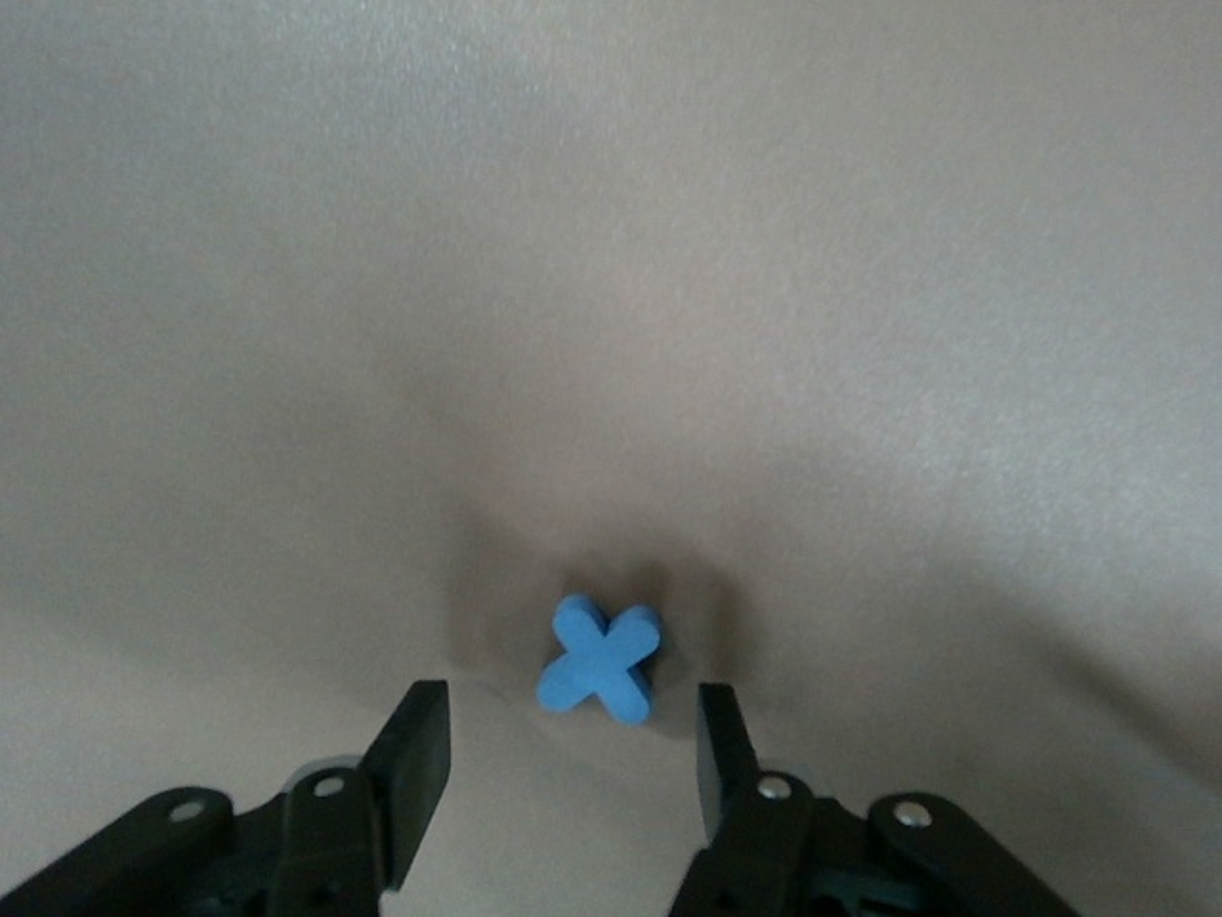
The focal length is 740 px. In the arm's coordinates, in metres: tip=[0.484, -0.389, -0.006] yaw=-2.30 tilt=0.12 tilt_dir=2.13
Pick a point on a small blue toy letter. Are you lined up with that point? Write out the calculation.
Small blue toy letter: pixel (604, 654)
Going straight down, the gripper lands at: (570, 744)
Gap right in the image ≈ 0.009 m
Gap up in the image ≈ 0.027 m
Image right, in the arm's axes = (cos(yaw), sin(yaw)) = (cos(-2.30), sin(-2.30)) = (-0.666, -0.746)
Image up, in the arm's axes = (-sin(yaw), cos(yaw)) = (0.746, -0.666)
Move = gap right × image right + gap up × image up = 0.009 × (-0.666, -0.746) + 0.027 × (0.746, -0.666) = (0.014, -0.025) m
Target = tip + move = (0.484, -0.389) + (0.014, -0.025) = (0.498, -0.414) m
Distance to move = √(0.014² + (-0.025)²) = 0.029 m
Lined up (within 0.02 m)? 0.029 ≥ 0.02, so no
